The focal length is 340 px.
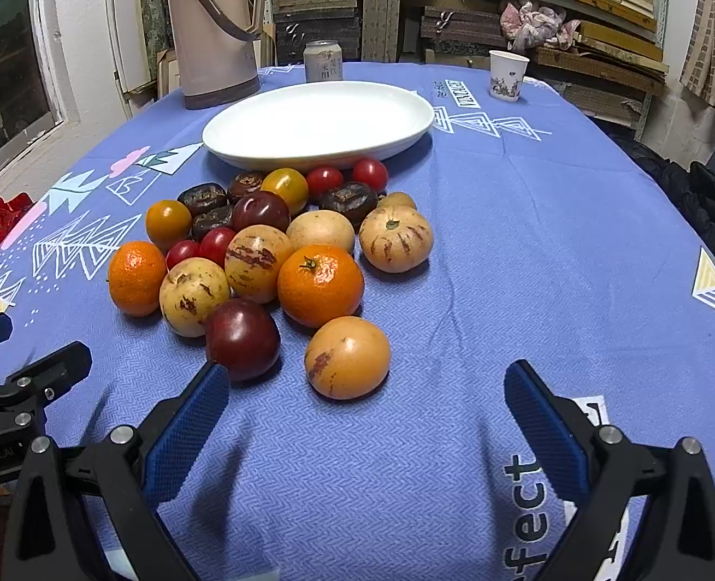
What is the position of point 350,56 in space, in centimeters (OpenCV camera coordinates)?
(-3.9, -104.8, 124.5)

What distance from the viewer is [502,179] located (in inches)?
11.32

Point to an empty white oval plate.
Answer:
(349, 150)

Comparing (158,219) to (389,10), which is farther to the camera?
(389,10)

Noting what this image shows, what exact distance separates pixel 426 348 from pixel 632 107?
5.729 ft

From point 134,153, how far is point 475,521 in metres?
0.561

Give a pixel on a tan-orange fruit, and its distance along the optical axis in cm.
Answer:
(347, 357), 14.2 cm

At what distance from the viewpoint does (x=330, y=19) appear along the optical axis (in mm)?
1114

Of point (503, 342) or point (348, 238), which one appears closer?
point (503, 342)

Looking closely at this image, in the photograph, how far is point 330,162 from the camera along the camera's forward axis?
25.8cm

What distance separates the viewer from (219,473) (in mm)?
127

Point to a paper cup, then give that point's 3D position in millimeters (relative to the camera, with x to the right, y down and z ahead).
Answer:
(506, 75), at (251, -360, 440)

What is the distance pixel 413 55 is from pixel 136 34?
143.8 centimetres

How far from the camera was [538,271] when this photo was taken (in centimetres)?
20.6

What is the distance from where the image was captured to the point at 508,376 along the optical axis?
0.106 m

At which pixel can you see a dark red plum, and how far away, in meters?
(242, 339), 0.145 meters

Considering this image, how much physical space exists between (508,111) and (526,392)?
1.626 ft

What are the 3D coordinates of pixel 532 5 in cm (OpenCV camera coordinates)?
(75.2, -121.2, 89.5)

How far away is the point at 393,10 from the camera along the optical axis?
1059 mm

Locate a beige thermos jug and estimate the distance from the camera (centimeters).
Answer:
(212, 14), 37.3 centimeters

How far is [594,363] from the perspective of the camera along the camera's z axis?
15.4 cm

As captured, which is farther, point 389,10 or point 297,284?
point 389,10
